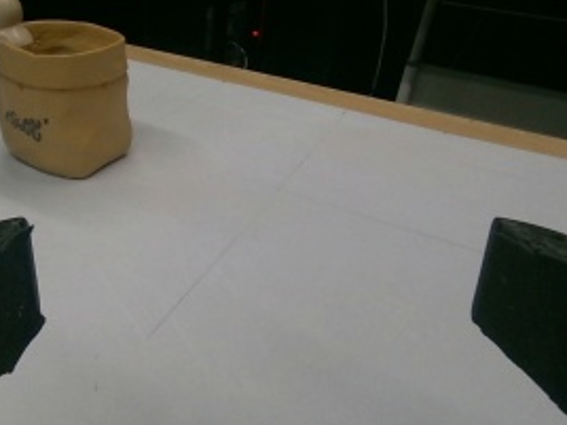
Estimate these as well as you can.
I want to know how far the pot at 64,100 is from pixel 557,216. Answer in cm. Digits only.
29.3
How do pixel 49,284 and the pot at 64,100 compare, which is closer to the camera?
pixel 49,284
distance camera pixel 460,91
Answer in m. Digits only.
1.616
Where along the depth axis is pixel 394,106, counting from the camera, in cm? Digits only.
47.3
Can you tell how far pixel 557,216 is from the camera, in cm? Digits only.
29.5
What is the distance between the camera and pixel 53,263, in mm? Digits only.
209
